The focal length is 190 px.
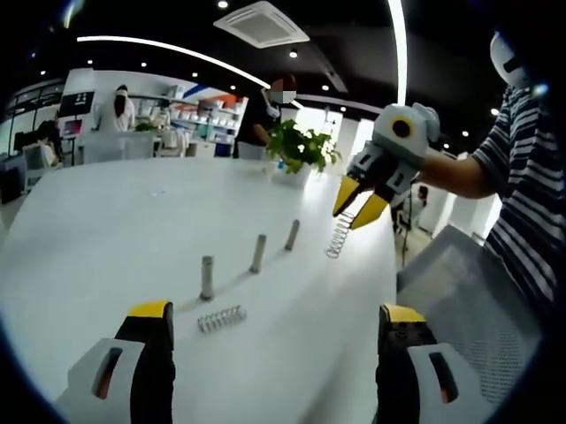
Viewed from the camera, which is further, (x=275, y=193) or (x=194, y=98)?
(x=194, y=98)

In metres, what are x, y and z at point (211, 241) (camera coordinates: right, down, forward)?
(-0.117, 0.038, 0.304)

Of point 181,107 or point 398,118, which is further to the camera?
point 181,107

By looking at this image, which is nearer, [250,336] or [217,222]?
[250,336]

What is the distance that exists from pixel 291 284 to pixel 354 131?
5.152m

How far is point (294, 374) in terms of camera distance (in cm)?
12.9

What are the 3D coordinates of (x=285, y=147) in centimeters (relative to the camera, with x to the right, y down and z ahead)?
(2.5, -35.6, 88.8)

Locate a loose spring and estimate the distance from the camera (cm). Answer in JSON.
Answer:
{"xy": [220, 319], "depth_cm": 16.9}

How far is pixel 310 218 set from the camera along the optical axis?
20.99 inches

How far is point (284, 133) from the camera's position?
876mm

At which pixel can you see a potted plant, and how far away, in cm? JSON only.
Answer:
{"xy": [301, 146], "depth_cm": 85.7}

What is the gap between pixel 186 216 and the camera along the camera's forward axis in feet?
1.176

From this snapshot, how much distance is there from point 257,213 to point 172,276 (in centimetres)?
29.4

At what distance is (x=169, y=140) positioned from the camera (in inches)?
83.48

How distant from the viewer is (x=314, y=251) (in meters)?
0.362

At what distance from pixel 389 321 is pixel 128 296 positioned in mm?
243

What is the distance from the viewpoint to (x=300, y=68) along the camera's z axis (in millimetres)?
3192

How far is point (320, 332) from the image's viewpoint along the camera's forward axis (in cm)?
18.5

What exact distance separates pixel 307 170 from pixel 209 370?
2.891 feet
